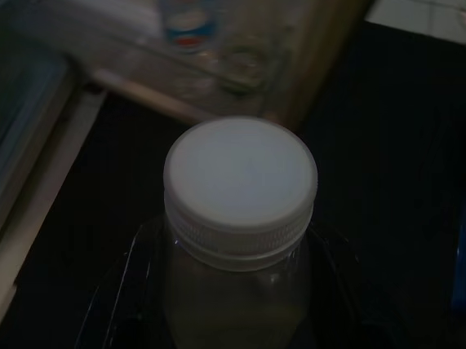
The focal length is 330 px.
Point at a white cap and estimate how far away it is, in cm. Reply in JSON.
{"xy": [240, 176], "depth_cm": 7.3}
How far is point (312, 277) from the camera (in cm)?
8.2
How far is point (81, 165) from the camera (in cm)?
43.0
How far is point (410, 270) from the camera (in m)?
0.39
